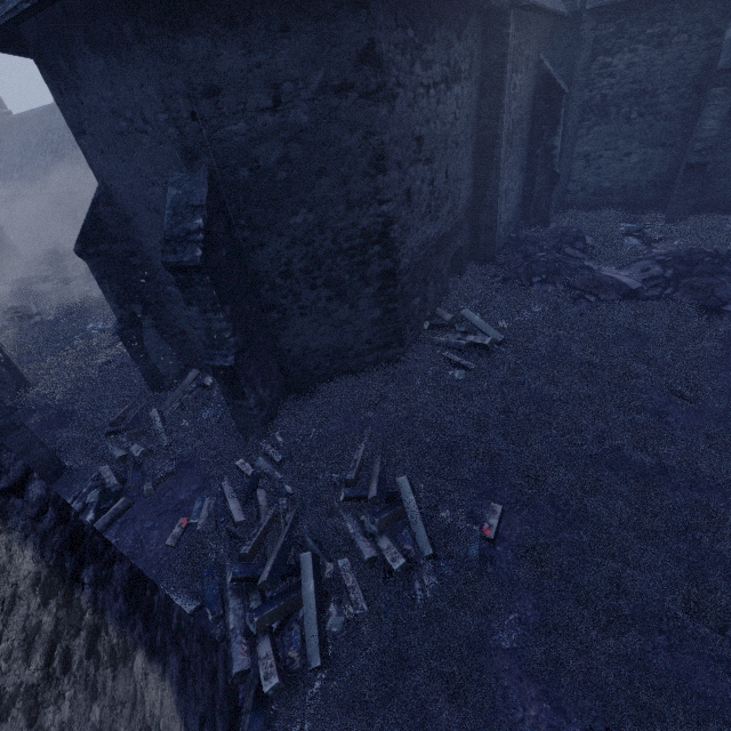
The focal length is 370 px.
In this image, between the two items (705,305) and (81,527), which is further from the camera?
(705,305)

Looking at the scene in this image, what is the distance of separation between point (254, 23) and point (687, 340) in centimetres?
1004

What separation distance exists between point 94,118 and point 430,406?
785 cm

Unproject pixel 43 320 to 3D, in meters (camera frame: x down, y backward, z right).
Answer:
(-1.92, -15.55, -13.68)

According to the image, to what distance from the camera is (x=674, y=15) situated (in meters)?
11.7

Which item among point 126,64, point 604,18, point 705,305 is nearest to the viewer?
point 126,64

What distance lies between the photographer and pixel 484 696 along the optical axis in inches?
157

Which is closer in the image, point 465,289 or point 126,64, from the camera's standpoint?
point 126,64

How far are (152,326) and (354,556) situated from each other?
6944 millimetres

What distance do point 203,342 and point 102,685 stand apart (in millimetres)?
5054

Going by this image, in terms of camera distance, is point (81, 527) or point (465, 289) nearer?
point (81, 527)

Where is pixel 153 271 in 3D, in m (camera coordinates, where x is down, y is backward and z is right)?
(-2.09, -8.11, -4.70)

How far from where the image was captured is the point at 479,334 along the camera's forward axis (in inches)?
370

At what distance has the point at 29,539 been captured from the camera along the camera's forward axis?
2.30 metres

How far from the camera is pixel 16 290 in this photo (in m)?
18.0

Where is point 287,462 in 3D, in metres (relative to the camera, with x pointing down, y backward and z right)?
(1.84, -6.95, -1.49)

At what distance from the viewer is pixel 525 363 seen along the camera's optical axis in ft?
26.6

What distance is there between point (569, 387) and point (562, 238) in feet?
26.4

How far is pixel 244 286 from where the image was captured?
22.6 ft

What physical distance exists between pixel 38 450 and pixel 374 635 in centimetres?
766

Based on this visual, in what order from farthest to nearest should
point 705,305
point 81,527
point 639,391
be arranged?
point 705,305, point 639,391, point 81,527

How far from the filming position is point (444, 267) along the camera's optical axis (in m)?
10.6

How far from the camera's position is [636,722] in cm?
389
